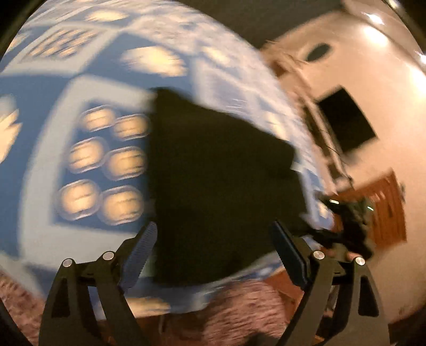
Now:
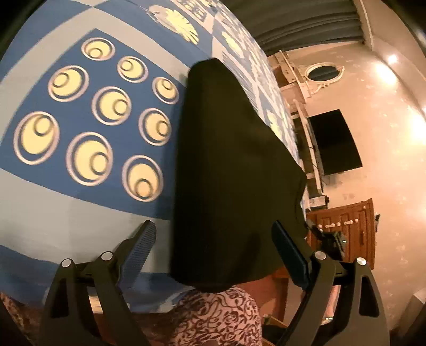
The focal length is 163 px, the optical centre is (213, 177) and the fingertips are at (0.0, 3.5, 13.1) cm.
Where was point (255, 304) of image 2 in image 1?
[276, 295]
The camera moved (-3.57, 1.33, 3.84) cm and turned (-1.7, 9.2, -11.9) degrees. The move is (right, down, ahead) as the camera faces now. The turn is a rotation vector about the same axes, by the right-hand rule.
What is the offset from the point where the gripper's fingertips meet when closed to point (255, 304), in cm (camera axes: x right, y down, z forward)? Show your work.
In image 1: (276, 295)
Lens distortion: large, but it mostly cancels out here
Corrected for the turn = (276, 295) rotated by (1.7, -9.2, 11.9) degrees = (223, 291)
Disparity in x = 223 − 255 = -32 px
Pixels from centre = 223 − 213 = 10 px
Depth = (focal length × move right − pixels from centre × move ahead) / disparity = (163 × (-3.57) − 10 × 3.84) / (-32) = (-581.91 − 38.4) / (-32) = -620.31 / (-32) = 19.4 cm
Right of the camera ≈ 6.6 cm
Down from the camera ≈ 20.0 cm
Offset = (right, down, depth) − fingertips = (6.6, 20.0, 19.4) − (0.0, 3.5, 13.1) = (6.6, 16.5, 6.3) cm
Would closing now pinch that exact spot? no
